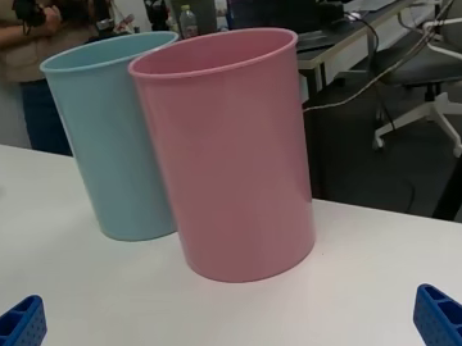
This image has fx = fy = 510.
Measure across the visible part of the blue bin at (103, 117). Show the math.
True span ≈ 24.6 cm
Edges: (109, 39), (109, 236)
Span in the image = 236 - 39 = 197 px
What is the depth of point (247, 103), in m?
0.422
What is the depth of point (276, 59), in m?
0.423
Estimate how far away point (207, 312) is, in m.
0.465
